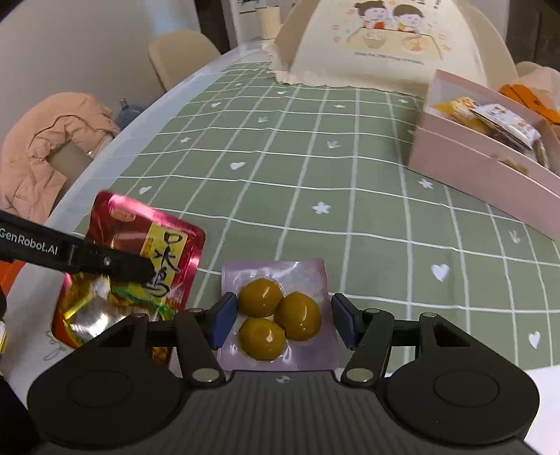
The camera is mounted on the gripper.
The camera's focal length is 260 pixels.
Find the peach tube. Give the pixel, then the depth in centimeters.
No peach tube in this image.

Guess how far the spot at pixel (102, 135) is from the lens. I need it in centimeters. Round it. Leave out the unit.
77

